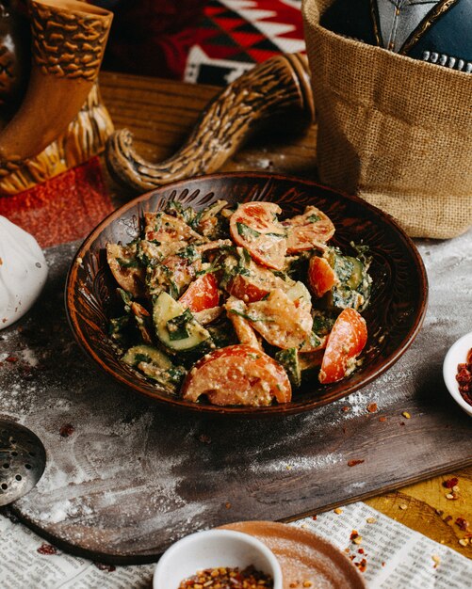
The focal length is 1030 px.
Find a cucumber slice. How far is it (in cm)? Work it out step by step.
Position in the image: (177, 326)
Opposite edges: (155, 300), (198, 346)
Apparent size = √((198 - 155)² + (346 - 300)²) = 63 px
Physical size ≈ 3.8 cm
Distance = focal length × physical size / apparent size = 1030 × 3.8 / 63 = 62.1 cm
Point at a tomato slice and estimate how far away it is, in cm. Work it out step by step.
Position in the image: (237, 378)
Opposite edges: (187, 376), (288, 380)
Apparent size = √((288 - 187)² + (380 - 376)²) = 101 px
Physical size ≈ 6.0 cm
Distance = focal length × physical size / apparent size = 1030 × 6.0 / 101 = 61.2 cm
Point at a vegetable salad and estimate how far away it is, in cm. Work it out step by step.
Position in the image: (238, 302)
Opposite edges: (120, 294), (365, 308)
Apparent size = √((365 - 120)² + (308 - 294)²) = 245 px
Physical size ≈ 15.6 cm
Distance = focal length × physical size / apparent size = 1030 × 15.6 / 245 = 65.6 cm
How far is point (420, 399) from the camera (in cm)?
66.3
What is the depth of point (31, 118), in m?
0.788
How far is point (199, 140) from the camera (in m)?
0.849
